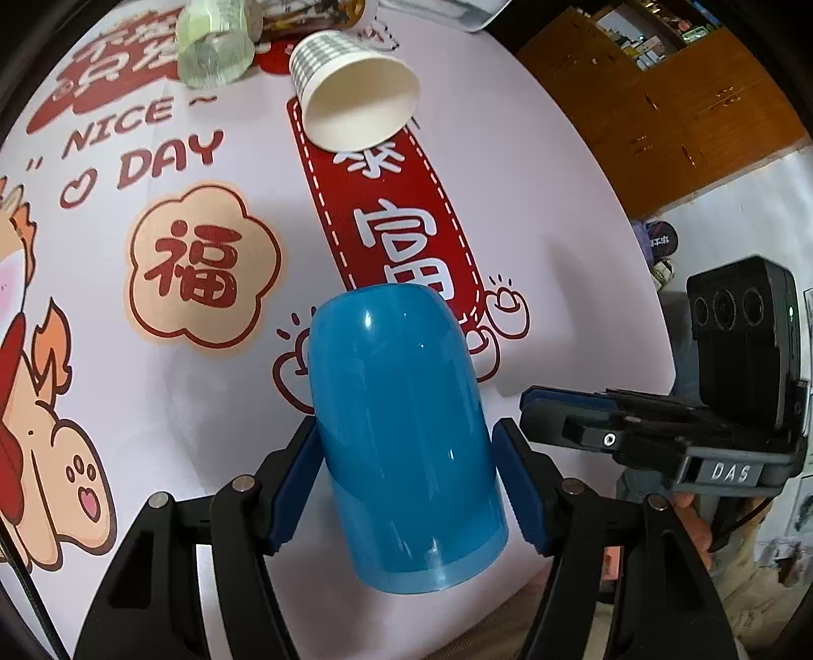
Judging by depth from the camera, is the paper cup near (x=356, y=95) closer or farther than the blue plastic cup near (x=394, y=384)?
A) closer
B) farther
B
To be placed on the paper cup near (x=356, y=95), does the blue plastic cup near (x=394, y=384) have to go down or up in the frame?
A) down
B) up
B
In the robot's view, is the blue plastic cup near (x=394, y=384) wider than 8.5cm?
A) Yes
B) No
B
